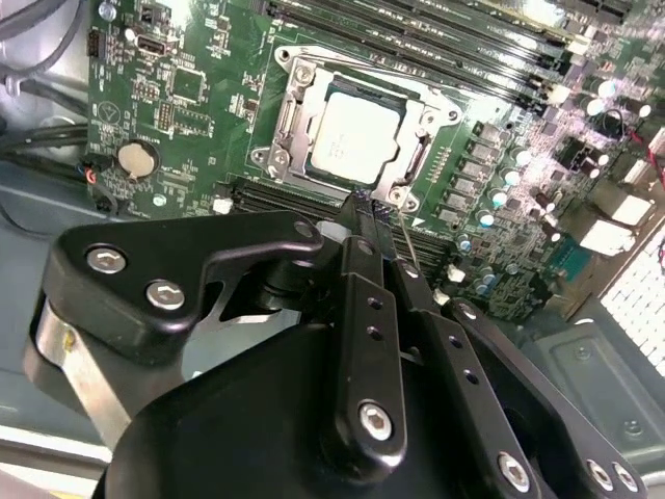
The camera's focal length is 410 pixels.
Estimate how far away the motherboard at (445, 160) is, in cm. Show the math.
True size ≈ 30.6 cm
Edge pixels: (89, 160), (657, 160)
Size in pixels = 657 − 89 = 568 px
Depth = focal length × true size ÷ size in pixels = 410 × 30.6 ÷ 568 = 22.1 cm
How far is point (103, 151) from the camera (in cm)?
23.7
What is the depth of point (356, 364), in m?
0.07
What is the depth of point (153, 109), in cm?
22.4
